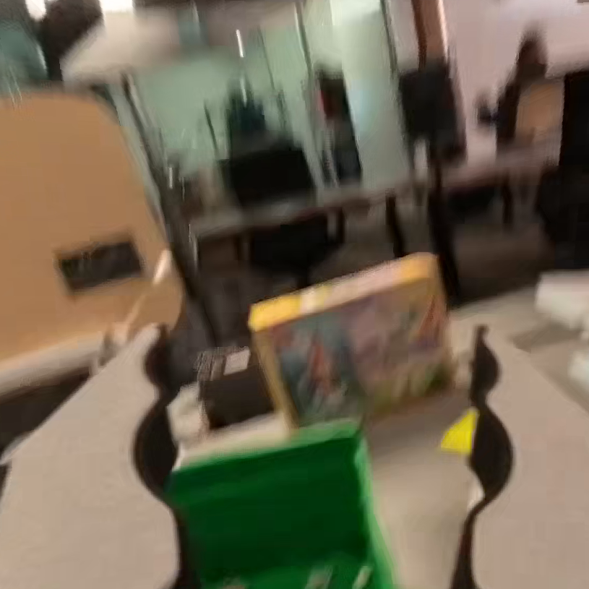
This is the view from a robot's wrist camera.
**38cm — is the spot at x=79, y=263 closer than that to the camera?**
No

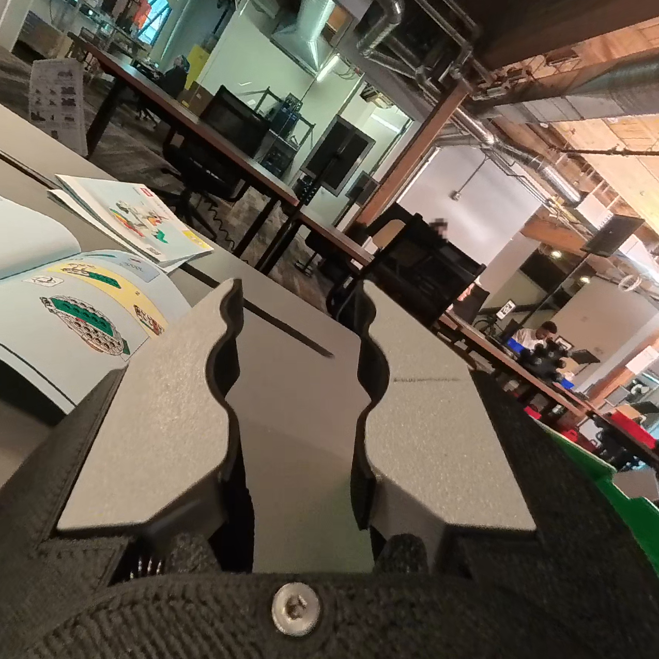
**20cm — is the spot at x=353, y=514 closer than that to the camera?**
No

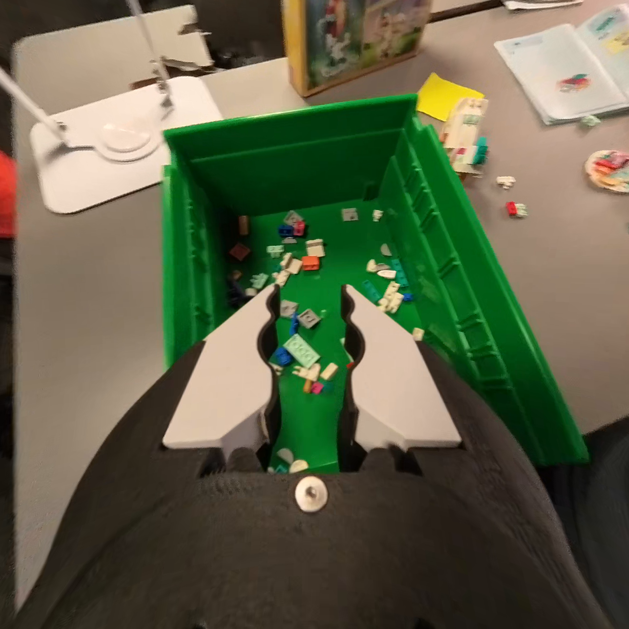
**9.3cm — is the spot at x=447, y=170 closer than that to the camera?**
No

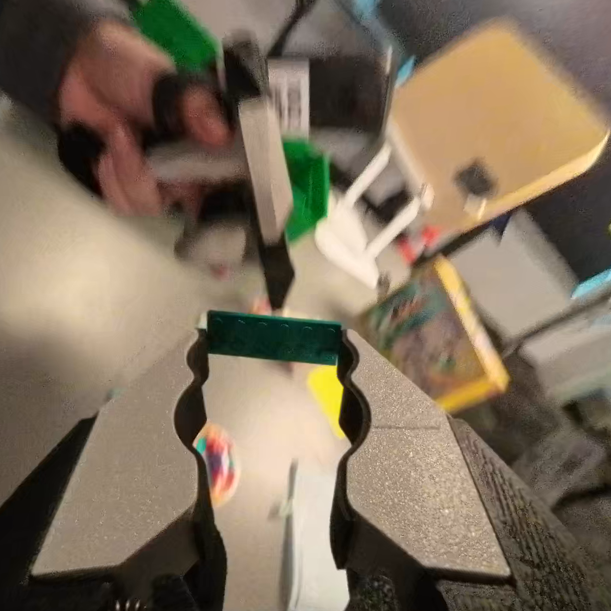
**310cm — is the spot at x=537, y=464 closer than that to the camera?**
Yes

